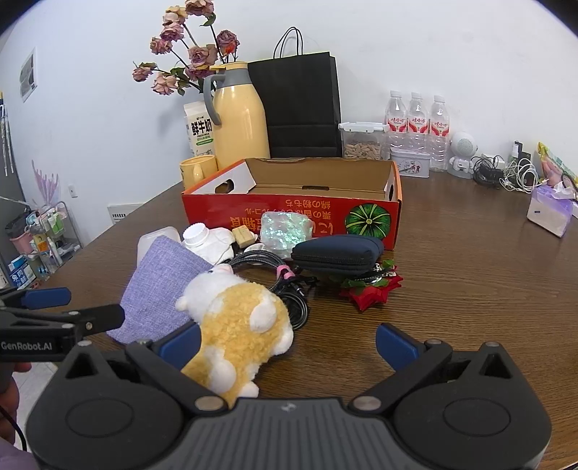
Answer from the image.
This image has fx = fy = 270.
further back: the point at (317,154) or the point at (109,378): the point at (317,154)
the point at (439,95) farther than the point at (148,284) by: 27.7 cm
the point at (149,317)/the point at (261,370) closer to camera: the point at (261,370)
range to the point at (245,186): 56.4 cm
